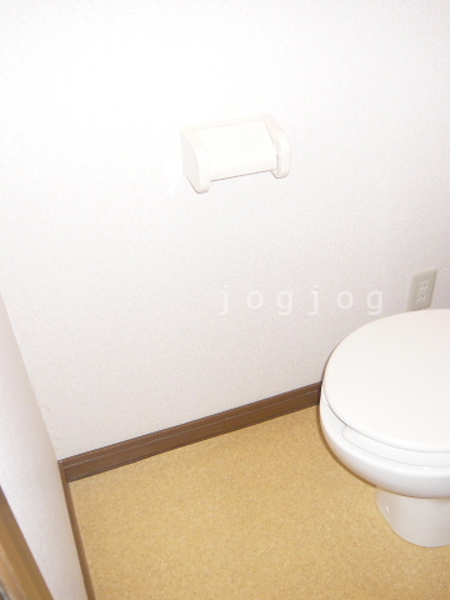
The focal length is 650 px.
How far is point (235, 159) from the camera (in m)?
1.032
